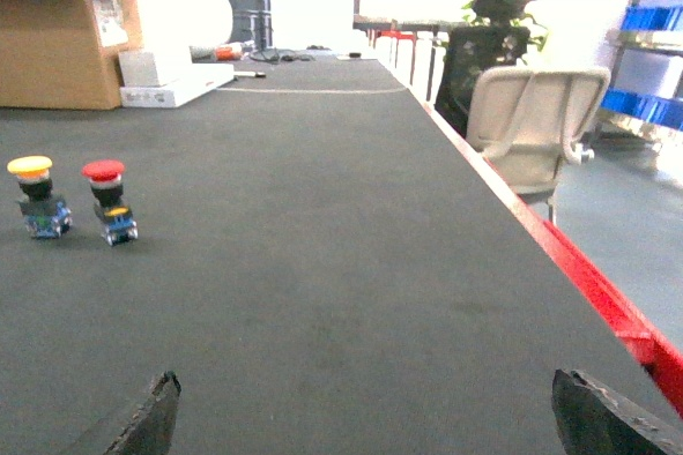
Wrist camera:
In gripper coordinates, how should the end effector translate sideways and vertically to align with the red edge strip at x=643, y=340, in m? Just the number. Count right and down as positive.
0.246, 0.153
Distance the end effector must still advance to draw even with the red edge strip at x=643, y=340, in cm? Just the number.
22.7
